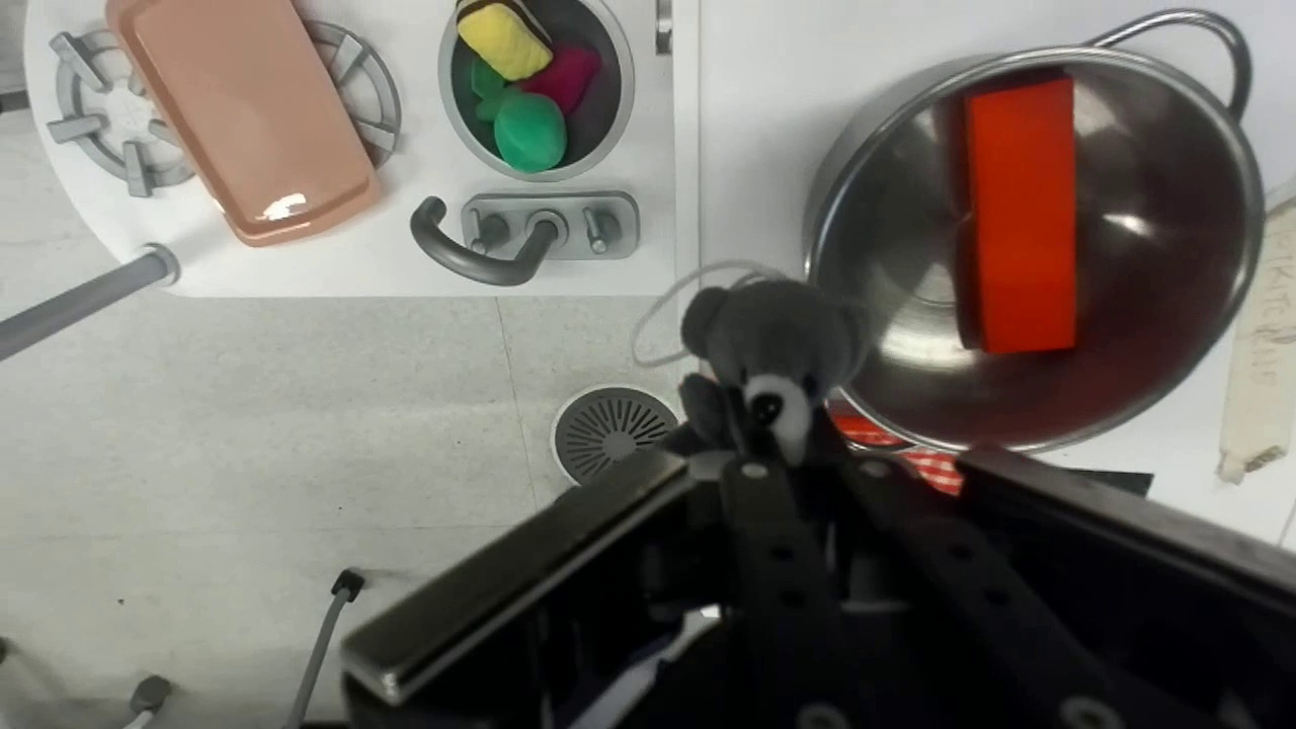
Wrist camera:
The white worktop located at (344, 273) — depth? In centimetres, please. 71.1 centimetres
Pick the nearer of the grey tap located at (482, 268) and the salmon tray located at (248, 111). The grey tap
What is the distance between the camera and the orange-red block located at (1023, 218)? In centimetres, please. 23.5 centimetres
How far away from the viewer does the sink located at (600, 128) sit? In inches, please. 25.0 inches
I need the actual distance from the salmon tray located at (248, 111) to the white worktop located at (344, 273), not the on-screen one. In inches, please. 6.3 inches
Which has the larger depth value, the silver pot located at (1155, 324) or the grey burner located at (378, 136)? The grey burner
